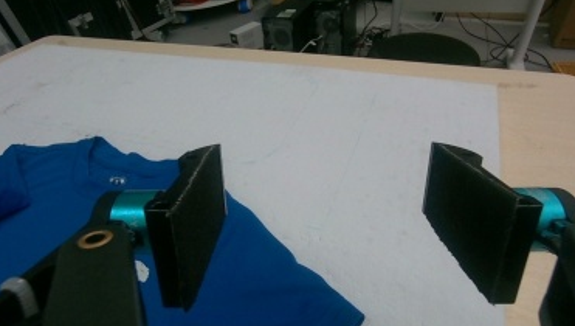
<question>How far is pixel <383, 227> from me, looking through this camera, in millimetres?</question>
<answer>That's 248 mm.</answer>
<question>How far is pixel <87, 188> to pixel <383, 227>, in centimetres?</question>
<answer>It comes to 26.7 cm.</answer>
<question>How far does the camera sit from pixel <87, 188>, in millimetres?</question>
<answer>The depth is 314 mm.</answer>
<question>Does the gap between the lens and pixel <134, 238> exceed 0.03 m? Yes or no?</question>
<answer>yes</answer>
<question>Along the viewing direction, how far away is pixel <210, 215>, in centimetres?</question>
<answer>Approximately 9.1 cm.</answer>
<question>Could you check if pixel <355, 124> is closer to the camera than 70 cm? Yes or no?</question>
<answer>yes</answer>
